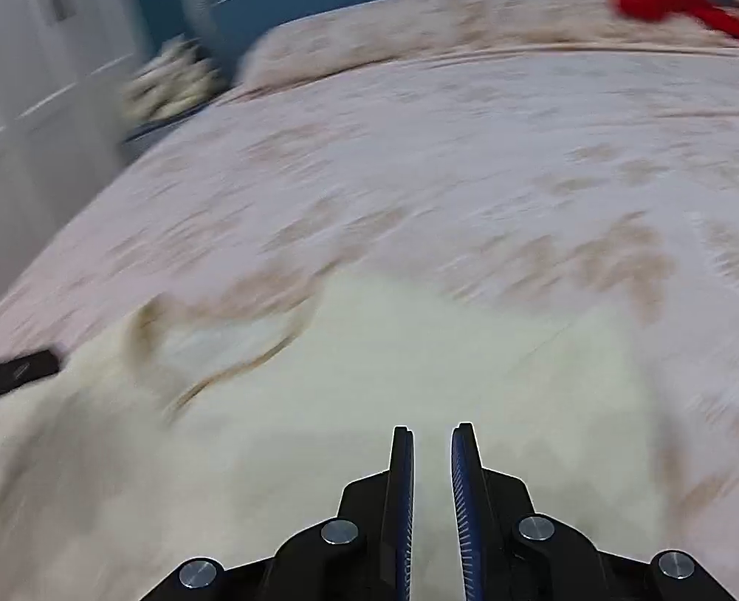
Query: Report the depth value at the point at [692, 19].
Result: 802mm
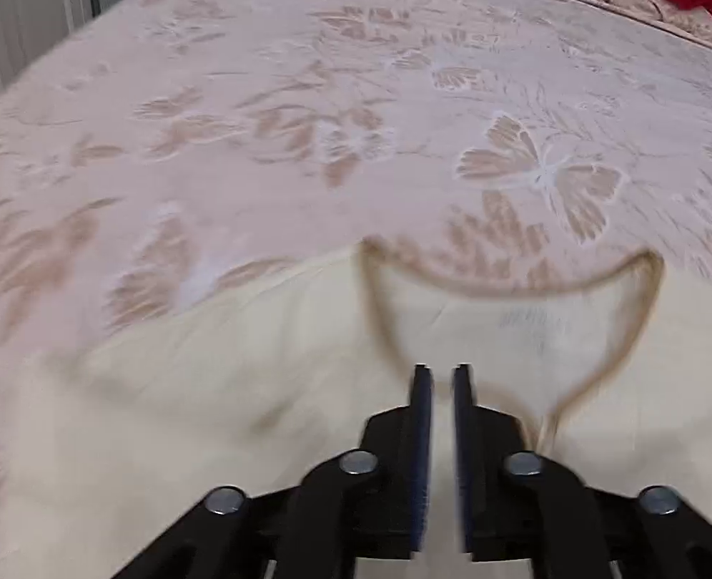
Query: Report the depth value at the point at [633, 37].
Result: 641mm
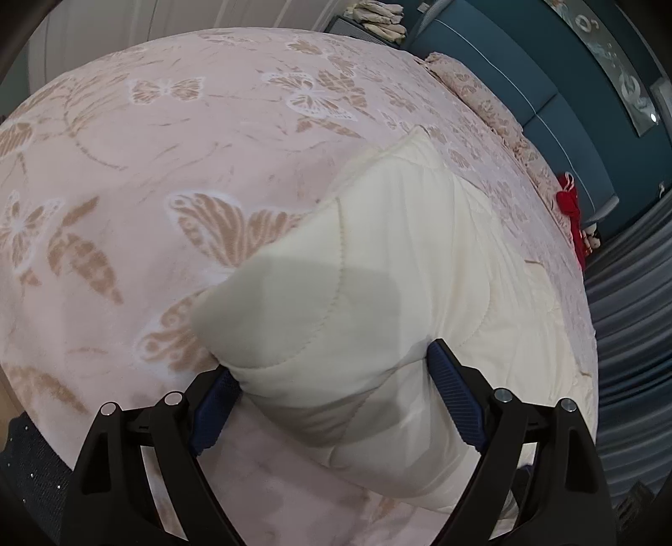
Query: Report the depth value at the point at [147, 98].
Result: 131mm
